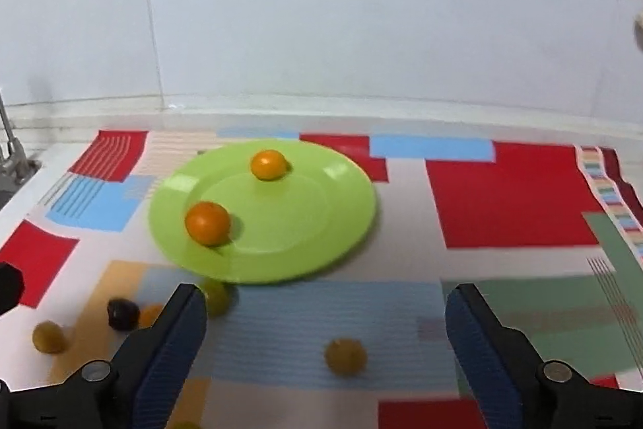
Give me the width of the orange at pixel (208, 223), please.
4.1 cm.
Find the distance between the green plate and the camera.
37.1 cm.
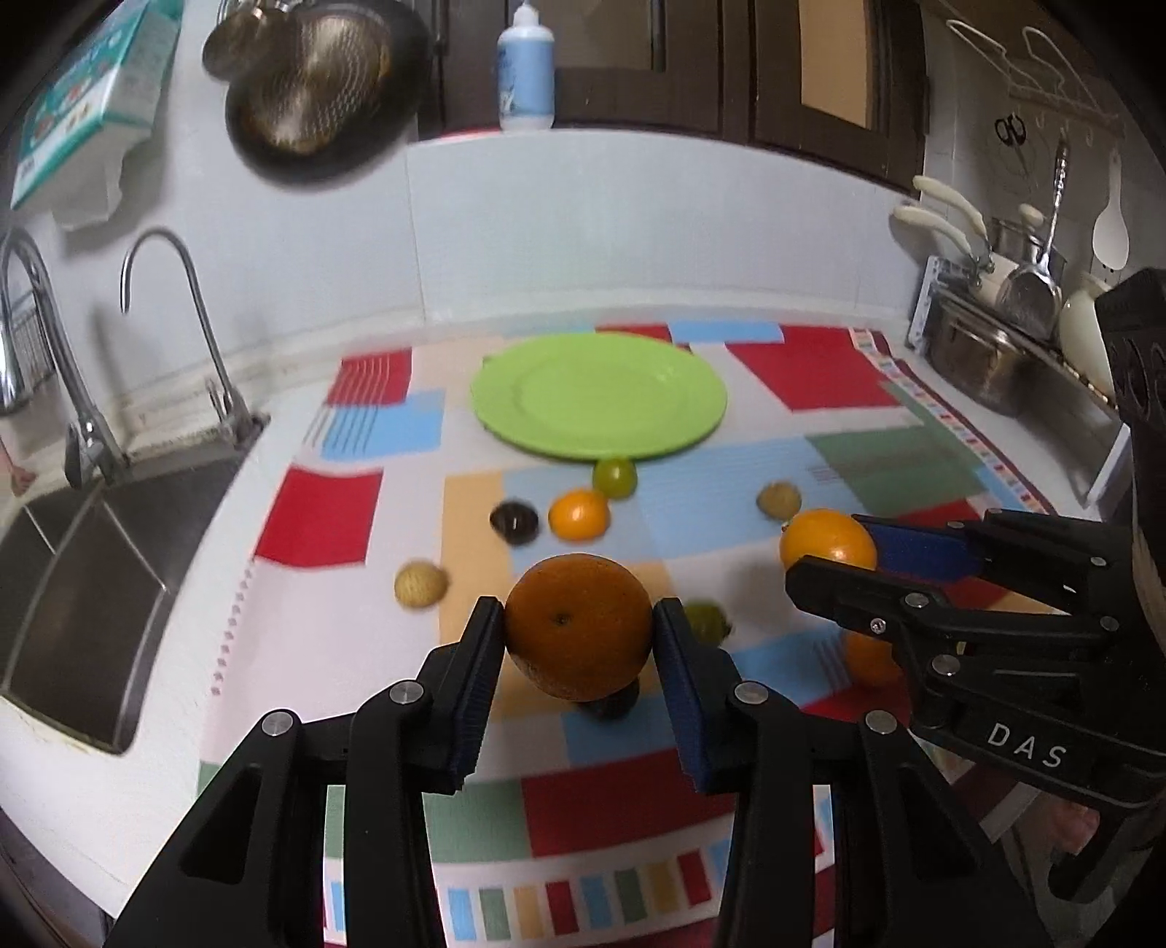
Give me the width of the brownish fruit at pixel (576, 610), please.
3.8 cm.
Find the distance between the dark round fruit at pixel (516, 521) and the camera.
24.8 cm.
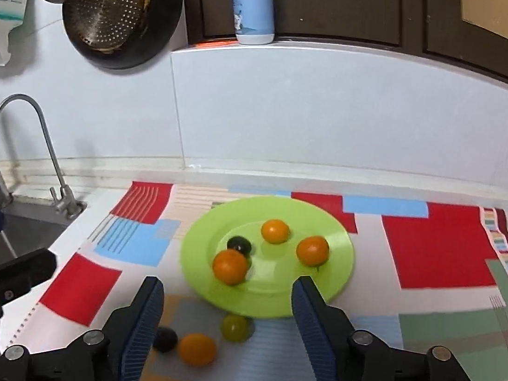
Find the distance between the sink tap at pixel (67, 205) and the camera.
47.5 cm.
